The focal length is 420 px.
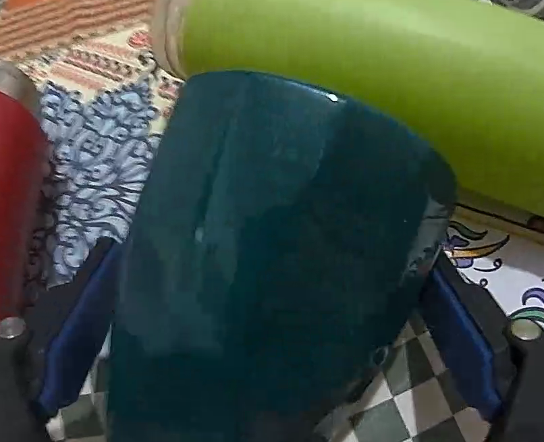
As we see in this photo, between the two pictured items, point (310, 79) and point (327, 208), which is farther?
point (310, 79)

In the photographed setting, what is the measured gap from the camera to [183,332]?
0.230 feet

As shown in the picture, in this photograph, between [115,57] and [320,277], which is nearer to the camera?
[320,277]

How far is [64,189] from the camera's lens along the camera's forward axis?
0.154 meters

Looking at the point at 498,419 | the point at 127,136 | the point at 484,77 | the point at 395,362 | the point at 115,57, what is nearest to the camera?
the point at 498,419

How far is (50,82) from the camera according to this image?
7.13 inches

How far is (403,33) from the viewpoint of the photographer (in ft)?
0.341

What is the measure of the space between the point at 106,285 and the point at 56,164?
8.9 cm

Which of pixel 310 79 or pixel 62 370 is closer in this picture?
pixel 62 370

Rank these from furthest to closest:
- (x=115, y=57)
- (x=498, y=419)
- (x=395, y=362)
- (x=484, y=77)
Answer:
(x=115, y=57)
(x=395, y=362)
(x=484, y=77)
(x=498, y=419)

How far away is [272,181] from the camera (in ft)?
0.218

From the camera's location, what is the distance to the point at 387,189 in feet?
0.232

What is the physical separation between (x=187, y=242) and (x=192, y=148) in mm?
17

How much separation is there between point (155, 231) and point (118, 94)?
0.125 meters

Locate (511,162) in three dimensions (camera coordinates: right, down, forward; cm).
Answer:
(6.9, -1.4, 10.5)

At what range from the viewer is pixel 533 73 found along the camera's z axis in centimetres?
9.3

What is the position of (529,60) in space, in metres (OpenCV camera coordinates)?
(0.073, -0.041, 0.094)

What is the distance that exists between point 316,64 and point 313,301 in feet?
0.241

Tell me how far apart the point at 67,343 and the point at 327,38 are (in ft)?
0.340

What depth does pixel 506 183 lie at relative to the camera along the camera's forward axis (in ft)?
0.368

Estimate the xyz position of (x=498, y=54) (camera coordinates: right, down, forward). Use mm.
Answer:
(64, -43, 97)

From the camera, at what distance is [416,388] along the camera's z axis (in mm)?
116

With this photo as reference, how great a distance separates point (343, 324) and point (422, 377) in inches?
2.47
